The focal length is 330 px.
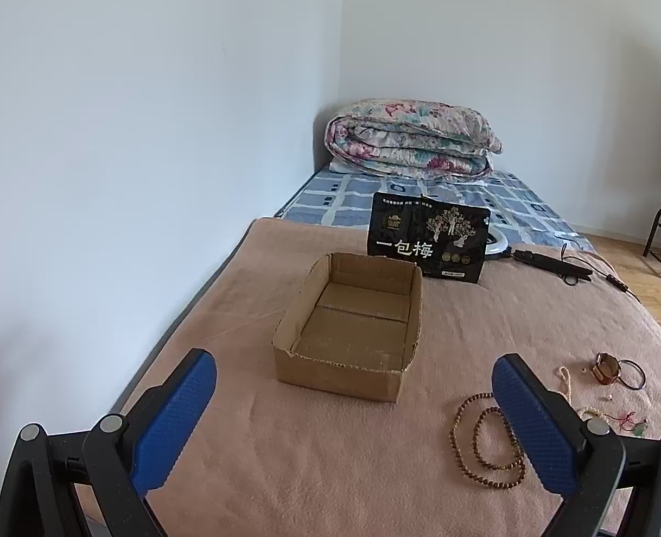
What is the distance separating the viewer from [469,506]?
10.24 inches

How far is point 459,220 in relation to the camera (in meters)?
0.611

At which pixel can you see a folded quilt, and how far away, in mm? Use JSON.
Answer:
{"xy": [412, 147], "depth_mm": 1298}

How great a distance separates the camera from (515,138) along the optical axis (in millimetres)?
1583

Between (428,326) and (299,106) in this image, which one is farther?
(299,106)

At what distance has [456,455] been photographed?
12.51 inches

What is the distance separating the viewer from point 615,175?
1503 mm

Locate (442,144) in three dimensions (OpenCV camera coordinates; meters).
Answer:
(0.458, -0.513, 1.260)

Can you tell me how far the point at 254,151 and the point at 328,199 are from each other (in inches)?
14.96

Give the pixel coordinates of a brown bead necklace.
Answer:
[485, 440]

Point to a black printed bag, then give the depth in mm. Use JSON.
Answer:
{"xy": [428, 244], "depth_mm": 636}

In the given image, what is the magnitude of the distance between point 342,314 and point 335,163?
976mm

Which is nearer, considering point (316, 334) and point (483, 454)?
point (483, 454)

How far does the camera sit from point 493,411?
14.34 inches

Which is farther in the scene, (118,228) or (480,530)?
(118,228)

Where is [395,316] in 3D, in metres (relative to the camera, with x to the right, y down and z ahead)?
(0.105, 0.078, 0.535)

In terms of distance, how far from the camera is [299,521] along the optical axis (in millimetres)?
259

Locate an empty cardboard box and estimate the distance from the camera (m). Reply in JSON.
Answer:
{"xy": [352, 328], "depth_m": 0.511}

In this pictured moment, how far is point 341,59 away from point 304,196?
3.261 ft

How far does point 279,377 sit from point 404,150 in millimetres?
1152

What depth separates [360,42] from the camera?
149.6 centimetres
